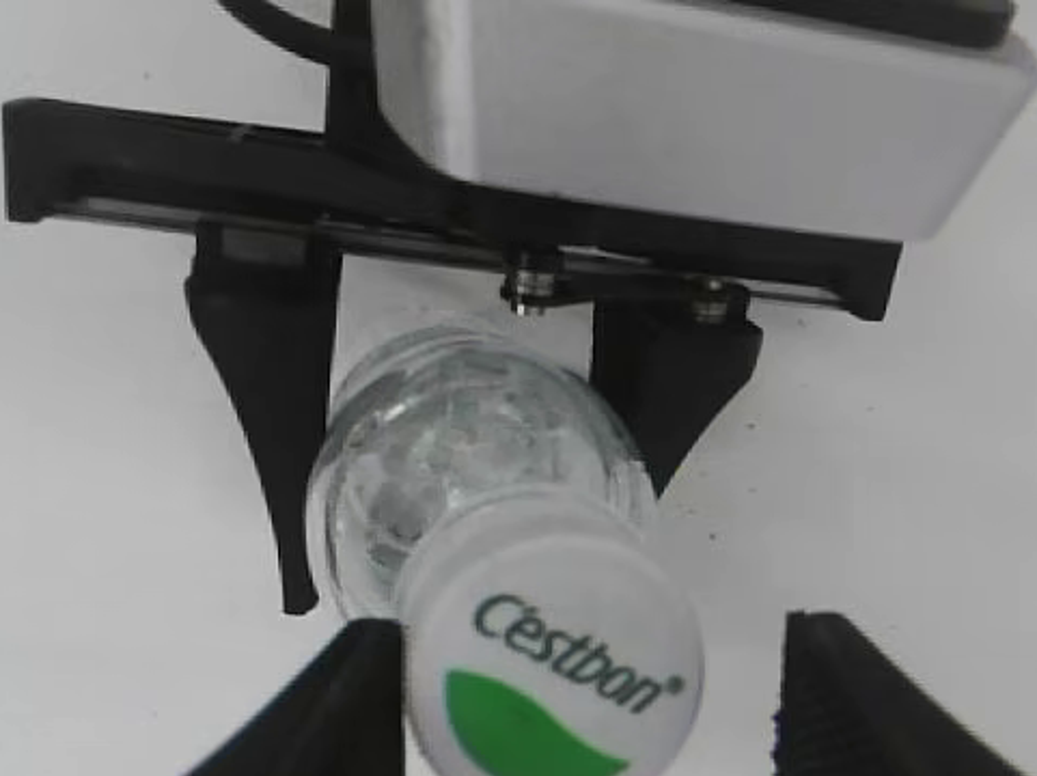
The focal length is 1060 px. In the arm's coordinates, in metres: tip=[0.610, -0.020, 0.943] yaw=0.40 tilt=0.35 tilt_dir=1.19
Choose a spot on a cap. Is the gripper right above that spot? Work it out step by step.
Cap: pixel (557, 680)
Spot straight below the gripper: (601, 699)
Error right in the picture ≈ -0.011 m
Error up in the picture ≈ 0.011 m
Picture right, in the arm's axes = (cos(yaw), sin(yaw)) = (cos(0.40), sin(0.40)) = (0.921, 0.389)
Picture up, in the arm's axes = (-sin(yaw), cos(yaw)) = (-0.389, 0.921)
Move = error right · picture right + error up · picture up = -0.011 · (0.921, 0.389) + 0.011 · (-0.389, 0.921) = (-0.014, 0.006) m
Target = tip + move = (0.610, -0.020) + (-0.014, 0.006) = (0.596, -0.014) m
Distance to move = √((-0.014)² + 0.006²) = 0.015 m
Lined up (within 0.02 m)? 0.015 < 0.02, so yes
